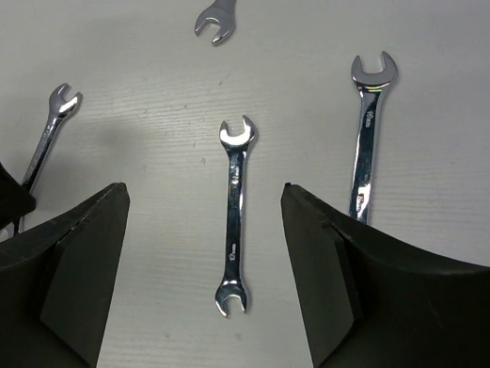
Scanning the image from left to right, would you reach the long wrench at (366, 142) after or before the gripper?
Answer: after
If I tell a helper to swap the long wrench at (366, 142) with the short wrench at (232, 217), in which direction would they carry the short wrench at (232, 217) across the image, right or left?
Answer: right
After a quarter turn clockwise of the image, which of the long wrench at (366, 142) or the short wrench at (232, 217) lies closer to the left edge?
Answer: the short wrench
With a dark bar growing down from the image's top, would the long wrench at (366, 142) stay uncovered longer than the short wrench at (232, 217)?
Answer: no
